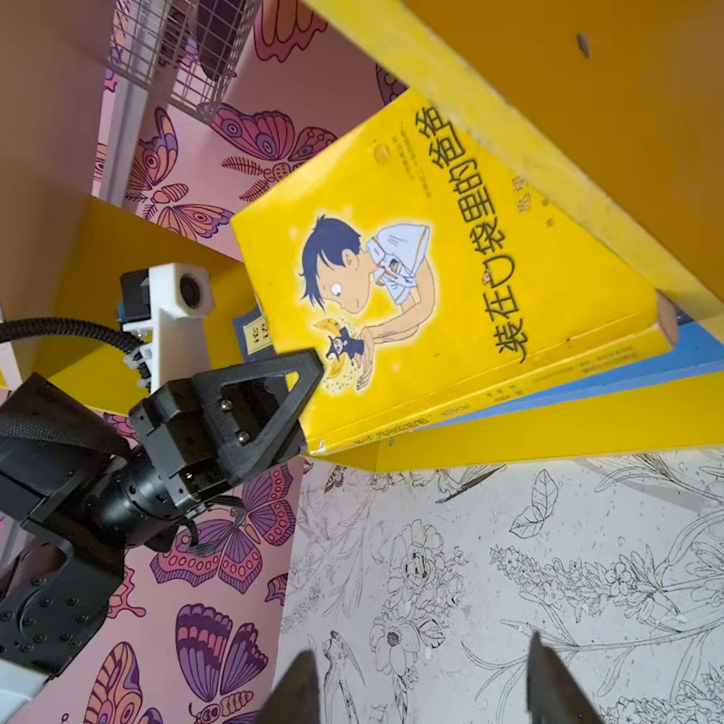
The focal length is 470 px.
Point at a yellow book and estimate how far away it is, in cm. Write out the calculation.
Location: (421, 268)
Endpoints: (397, 99), (498, 403)
Span in pixels = sqrt((498 - 397)**2 + (403 - 99)**2) = 320 px
True span ~ 14.2 cm
Depth = focal length * true span / span in pixels = 470 * 14.2 / 320 = 20.9 cm
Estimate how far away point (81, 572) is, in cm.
29.6
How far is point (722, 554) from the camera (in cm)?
30.6
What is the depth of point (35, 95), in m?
0.199
